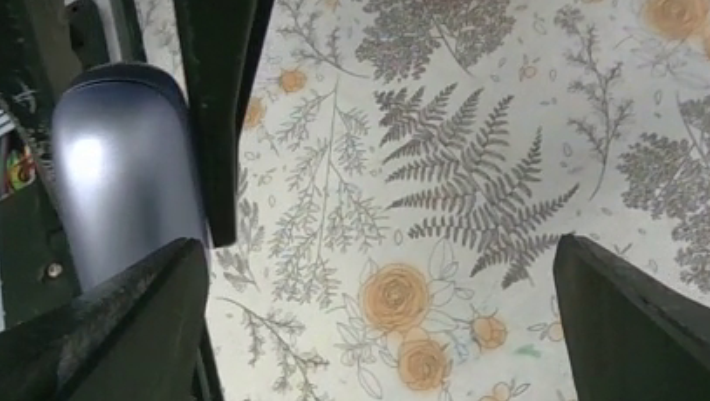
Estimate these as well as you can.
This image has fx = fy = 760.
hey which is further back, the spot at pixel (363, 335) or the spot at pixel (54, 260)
The spot at pixel (54, 260)

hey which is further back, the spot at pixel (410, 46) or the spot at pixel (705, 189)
The spot at pixel (410, 46)

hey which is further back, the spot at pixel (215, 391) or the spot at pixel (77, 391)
The spot at pixel (215, 391)

